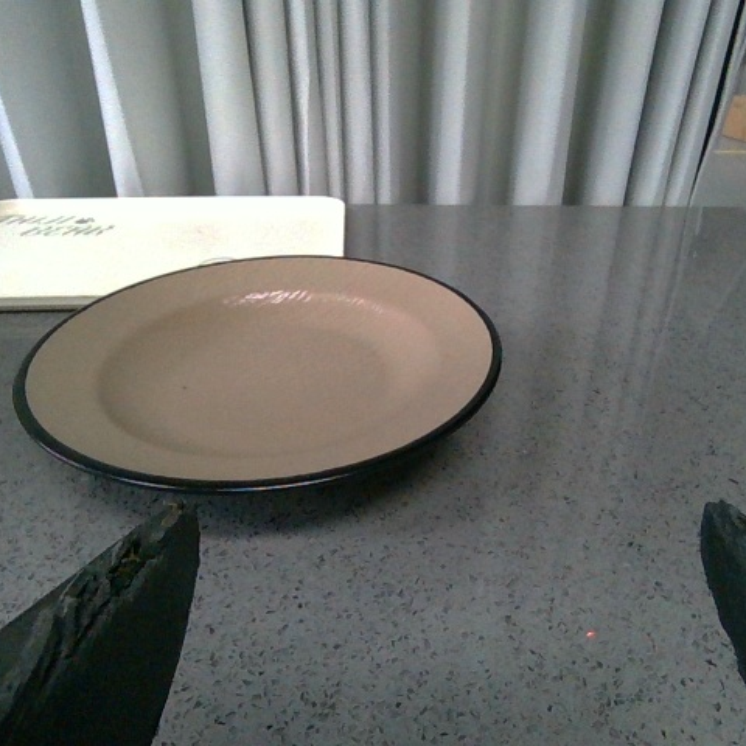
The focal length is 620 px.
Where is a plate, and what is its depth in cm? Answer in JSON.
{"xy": [286, 372], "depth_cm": 33.9}
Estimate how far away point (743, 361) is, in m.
0.392
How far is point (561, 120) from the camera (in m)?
0.672
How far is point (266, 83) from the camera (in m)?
0.644
